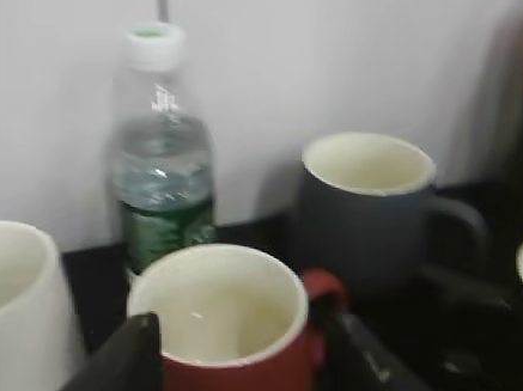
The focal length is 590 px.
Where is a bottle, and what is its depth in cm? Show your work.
Location: (162, 165)
Opposite edges: (114, 151), (210, 146)
Size in pixels = √((210 - 114)² + (151 - 146)²) = 96 px
True size ≈ 5.2 cm
Distance from the camera = focal length × true size / size in pixels = 590 × 5.2 / 96 = 32.0 cm
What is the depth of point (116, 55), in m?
0.341
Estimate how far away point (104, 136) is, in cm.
36.5
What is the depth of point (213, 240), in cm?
35.3
